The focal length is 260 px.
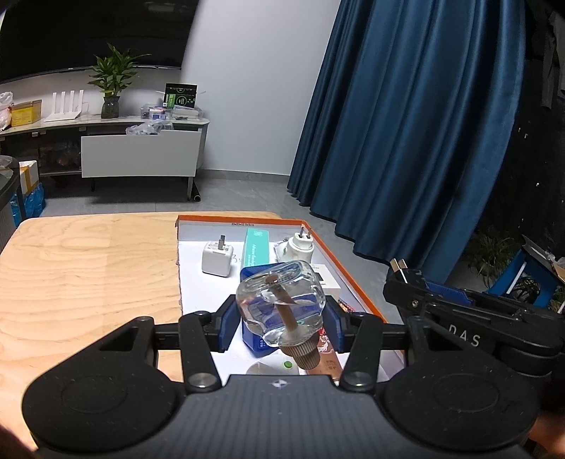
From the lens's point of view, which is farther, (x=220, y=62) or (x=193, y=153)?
(x=220, y=62)

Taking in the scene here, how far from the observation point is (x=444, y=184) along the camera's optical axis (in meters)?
0.900

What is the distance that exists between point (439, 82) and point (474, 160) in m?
0.405

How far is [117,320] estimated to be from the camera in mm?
247

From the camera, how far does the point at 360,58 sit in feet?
3.759

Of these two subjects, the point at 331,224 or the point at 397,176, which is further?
the point at 331,224

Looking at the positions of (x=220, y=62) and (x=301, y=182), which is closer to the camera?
(x=220, y=62)

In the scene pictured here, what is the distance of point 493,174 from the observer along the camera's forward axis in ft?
2.187

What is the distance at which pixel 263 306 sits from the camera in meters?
0.131

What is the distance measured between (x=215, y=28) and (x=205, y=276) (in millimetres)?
1578

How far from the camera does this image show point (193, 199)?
4.608ft

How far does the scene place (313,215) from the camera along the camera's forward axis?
1610 millimetres

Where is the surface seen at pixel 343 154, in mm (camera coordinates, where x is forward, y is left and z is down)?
(1395, -352, -494)

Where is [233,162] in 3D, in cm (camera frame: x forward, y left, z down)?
(173.8, 32.6, -55.5)

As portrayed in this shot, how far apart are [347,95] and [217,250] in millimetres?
1322

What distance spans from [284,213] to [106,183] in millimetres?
1115

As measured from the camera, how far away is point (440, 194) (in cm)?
92.6
